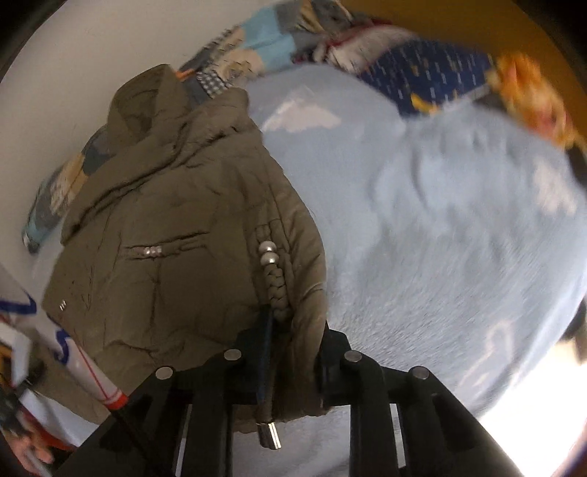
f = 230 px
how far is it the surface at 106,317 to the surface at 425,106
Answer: Straight line: 51.5 cm.
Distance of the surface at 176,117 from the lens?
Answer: Close to 42.9 cm.
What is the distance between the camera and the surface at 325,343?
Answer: Roughly 9.0 cm from the viewpoint.
